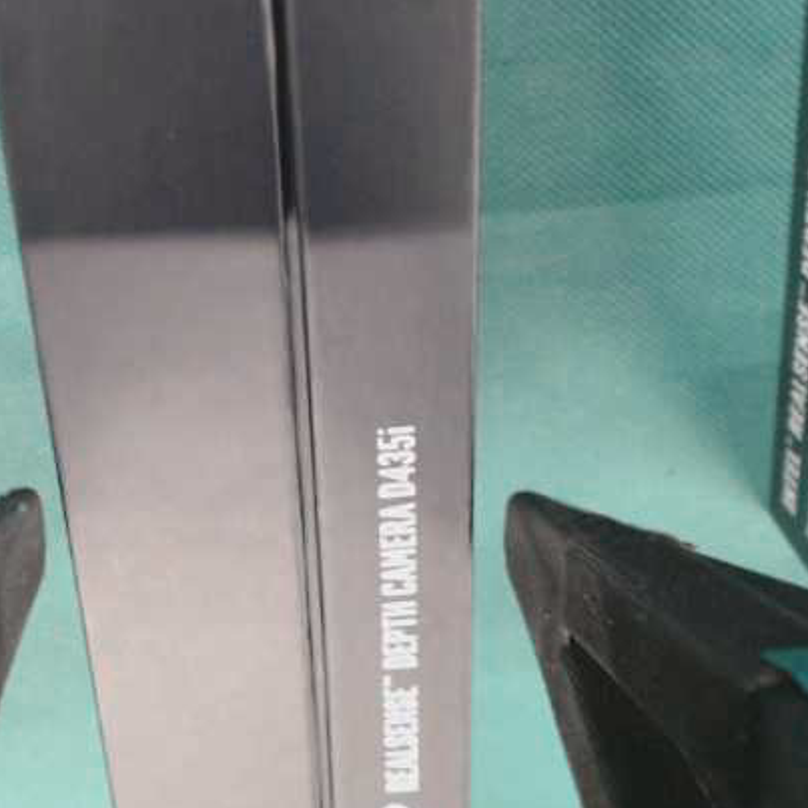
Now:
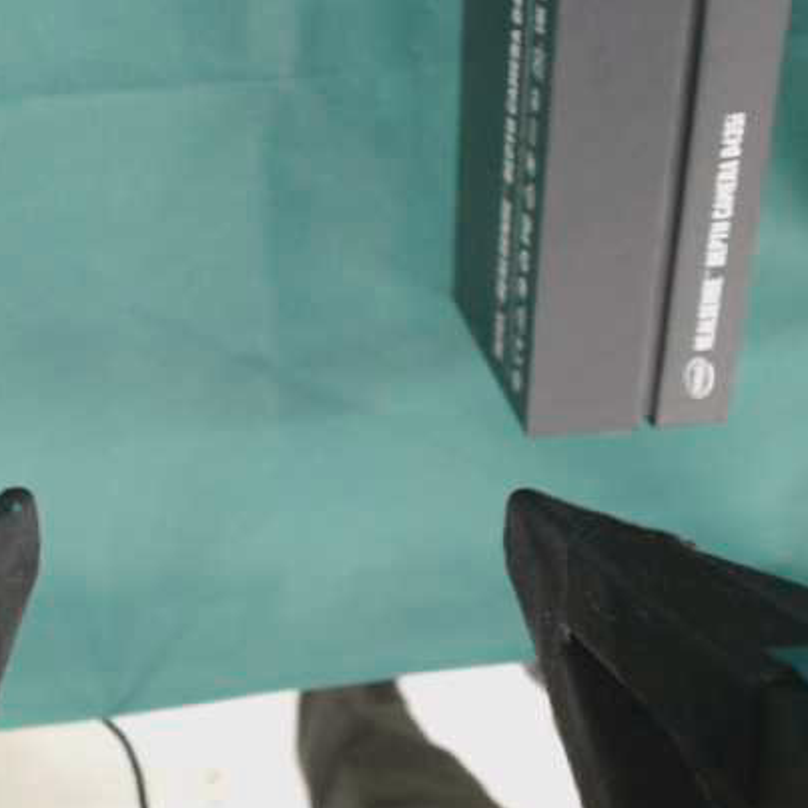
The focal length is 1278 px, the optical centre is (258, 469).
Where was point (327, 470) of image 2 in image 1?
[14, 798]
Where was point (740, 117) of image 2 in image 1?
[409, 438]
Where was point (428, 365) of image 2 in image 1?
hidden
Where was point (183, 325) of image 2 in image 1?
out of view
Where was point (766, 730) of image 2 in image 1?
on the gripper
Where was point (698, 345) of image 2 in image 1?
[397, 797]
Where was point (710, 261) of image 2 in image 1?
[394, 672]
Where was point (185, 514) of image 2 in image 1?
out of view
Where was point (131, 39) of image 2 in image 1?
out of view
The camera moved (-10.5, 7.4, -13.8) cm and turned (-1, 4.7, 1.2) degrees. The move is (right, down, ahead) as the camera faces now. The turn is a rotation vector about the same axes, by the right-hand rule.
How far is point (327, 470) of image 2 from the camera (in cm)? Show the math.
In image 1: (14, 798)
Lens distortion: small
With the camera's turn undone = (14, 798) rotated by (1, -4.7, -1.2) degrees = (-88, 787)
Disparity in x = -88 - 327 = -415 px
Pixels from centre = -88 - 258 = -346 px
Depth = (focal length · move right - pixels from centre · move ahead) / disparity = (1278 · (-10.5) - (-346) · (-13.8)) / (-415) = (-13419 - 4774.8) / (-415) = -18193.8 / (-415) = 43.8 cm
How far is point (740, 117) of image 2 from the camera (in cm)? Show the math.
In image 1: (409, 438)
Lens distortion: small
With the camera's turn undone = (409, 438) rotated by (1, -4.7, -1.2) degrees = (303, 414)
Disparity in x = 303 - 740 = -437 px
Pixels from centre = 303 - 258 = 45 px
Depth = (focal length · move right - pixels from centre · move ahead) / disparity = (1278 · (-10.5) - 45 · (-13.8)) / (-437) = (-13419 - (-621)) / (-437) = -12798 / (-437) = 29.3 cm
